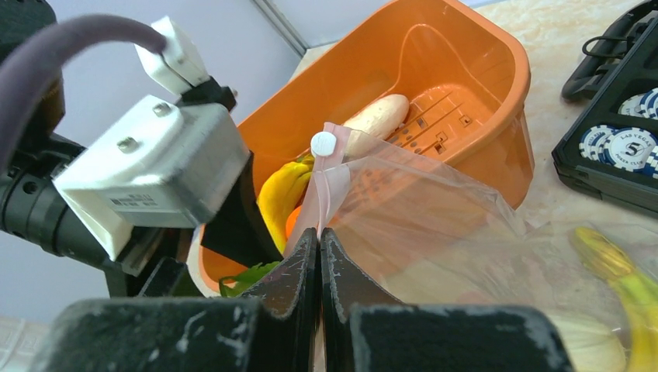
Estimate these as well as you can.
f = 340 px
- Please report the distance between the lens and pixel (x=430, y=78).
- Around 48.9 cm
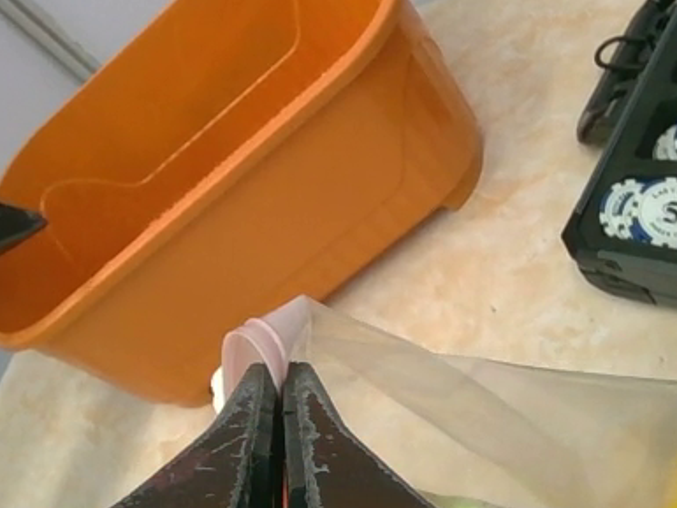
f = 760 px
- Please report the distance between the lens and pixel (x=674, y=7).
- Around 52.9 cm
